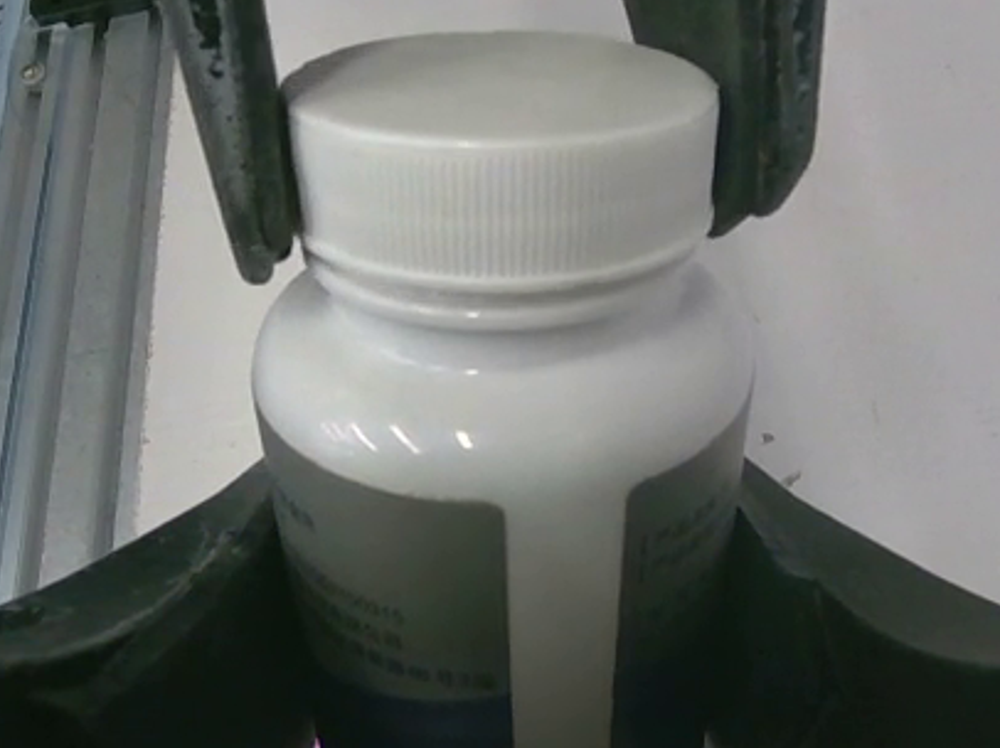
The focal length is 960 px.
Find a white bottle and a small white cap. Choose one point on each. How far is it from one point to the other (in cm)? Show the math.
White bottle: pixel (503, 367), depth ≈ 8.1 cm
Small white cap: pixel (471, 163), depth ≈ 7.2 cm
Gap across the image ≈ 1.6 cm
Depth gap = 8.1 − 7.2 = 0.9 cm
Straight-line distance = √(gap across the image² + depth gap²) = √(1.6² + 0.9²) = 1.8 cm
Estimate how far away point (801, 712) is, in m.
0.081
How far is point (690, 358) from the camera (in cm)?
8.7
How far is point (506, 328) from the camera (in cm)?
7.8
